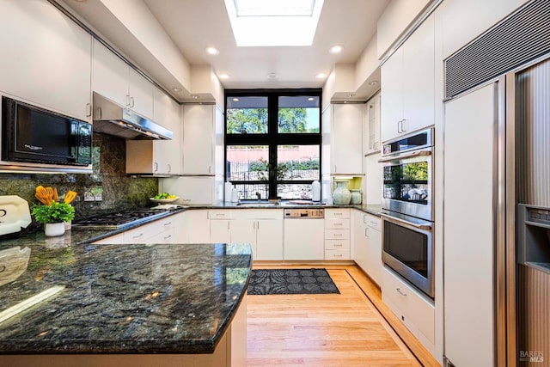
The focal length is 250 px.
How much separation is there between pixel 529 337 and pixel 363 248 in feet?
7.13

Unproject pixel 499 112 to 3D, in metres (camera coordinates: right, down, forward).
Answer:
(1.09, -0.35, 1.20)

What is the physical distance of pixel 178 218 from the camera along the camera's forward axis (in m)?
3.28

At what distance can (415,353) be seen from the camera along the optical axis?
180cm

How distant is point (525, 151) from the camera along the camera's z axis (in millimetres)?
1110

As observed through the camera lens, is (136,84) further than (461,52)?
Yes

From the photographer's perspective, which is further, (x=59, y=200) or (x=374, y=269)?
(x=374, y=269)

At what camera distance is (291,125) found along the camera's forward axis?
4.52m

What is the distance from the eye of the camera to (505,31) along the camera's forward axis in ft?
3.93

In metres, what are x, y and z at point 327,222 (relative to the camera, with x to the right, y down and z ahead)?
(0.79, 0.58, 3.68)

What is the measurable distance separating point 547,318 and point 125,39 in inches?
129

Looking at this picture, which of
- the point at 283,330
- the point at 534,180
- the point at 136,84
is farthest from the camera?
the point at 136,84

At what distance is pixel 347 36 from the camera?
2.88 m

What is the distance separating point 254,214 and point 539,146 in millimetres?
3072

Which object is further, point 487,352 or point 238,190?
point 238,190

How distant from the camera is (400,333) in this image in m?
2.04

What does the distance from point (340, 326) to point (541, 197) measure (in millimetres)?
1719

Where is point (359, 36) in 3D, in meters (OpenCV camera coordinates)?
(0.99, -1.71, 2.88)

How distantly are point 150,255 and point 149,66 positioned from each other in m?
2.37

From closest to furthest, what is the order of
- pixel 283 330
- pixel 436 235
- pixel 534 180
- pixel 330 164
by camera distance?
pixel 534 180 → pixel 436 235 → pixel 283 330 → pixel 330 164

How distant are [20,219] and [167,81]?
7.12 ft

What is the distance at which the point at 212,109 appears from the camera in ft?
12.9

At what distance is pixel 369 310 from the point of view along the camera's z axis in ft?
7.93
